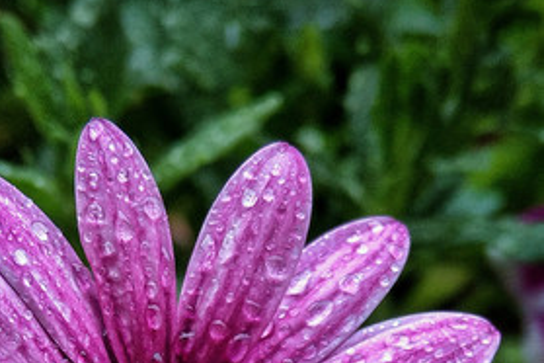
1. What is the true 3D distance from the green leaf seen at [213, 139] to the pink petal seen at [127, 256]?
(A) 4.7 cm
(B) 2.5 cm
A
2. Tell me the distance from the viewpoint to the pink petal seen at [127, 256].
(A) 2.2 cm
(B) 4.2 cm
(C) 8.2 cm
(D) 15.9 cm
D
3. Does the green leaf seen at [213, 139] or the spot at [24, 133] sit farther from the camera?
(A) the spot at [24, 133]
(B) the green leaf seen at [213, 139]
A
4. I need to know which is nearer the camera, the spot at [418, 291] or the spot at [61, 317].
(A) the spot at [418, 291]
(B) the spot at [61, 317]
B
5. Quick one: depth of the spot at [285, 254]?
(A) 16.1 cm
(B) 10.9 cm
A
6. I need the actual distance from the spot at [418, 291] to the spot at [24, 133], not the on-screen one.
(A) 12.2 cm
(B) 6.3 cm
B
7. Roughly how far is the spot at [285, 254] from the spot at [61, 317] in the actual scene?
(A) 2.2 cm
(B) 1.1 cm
A
